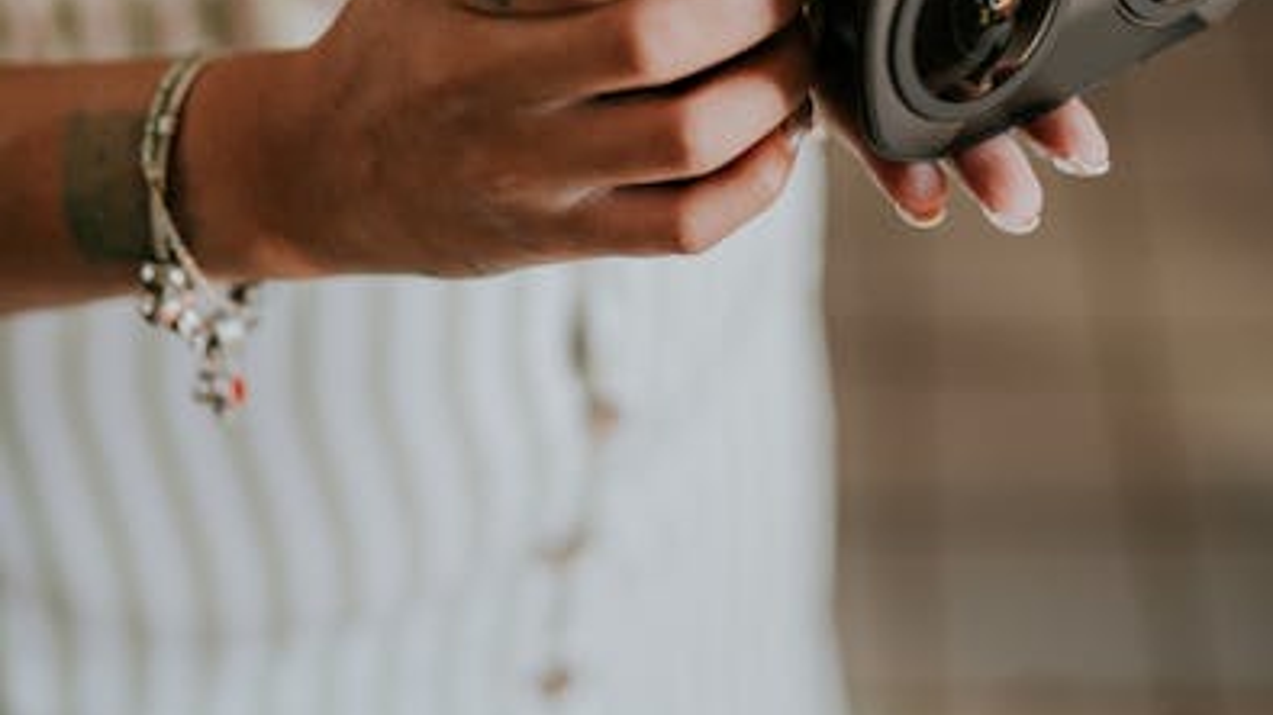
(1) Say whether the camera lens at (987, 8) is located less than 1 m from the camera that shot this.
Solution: yes
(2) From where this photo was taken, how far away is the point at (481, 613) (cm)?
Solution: approx. 85.2 cm
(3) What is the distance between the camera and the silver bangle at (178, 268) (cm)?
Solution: approx. 72.1 cm
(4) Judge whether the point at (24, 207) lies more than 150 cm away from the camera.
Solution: no
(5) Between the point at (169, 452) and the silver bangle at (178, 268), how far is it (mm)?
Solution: approx. 94 mm
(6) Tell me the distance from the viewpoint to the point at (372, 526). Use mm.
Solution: approx. 818 mm
